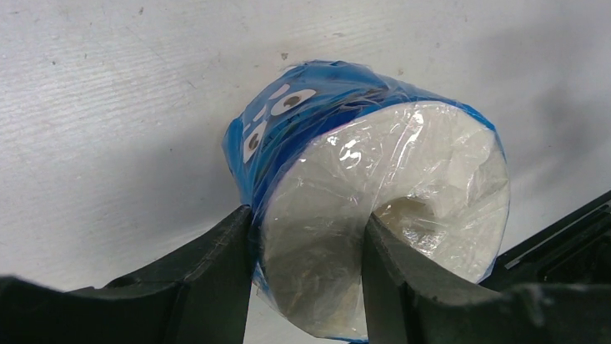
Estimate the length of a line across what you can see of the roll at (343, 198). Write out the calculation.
Physical size ~ 10.0 cm
Endpoints: (254, 220), (504, 160)
Size in pixels = sqrt((504 - 254)**2 + (220 - 160)**2) = 257 px
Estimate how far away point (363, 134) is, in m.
0.12
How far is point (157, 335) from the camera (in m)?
0.06
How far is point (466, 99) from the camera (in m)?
0.31
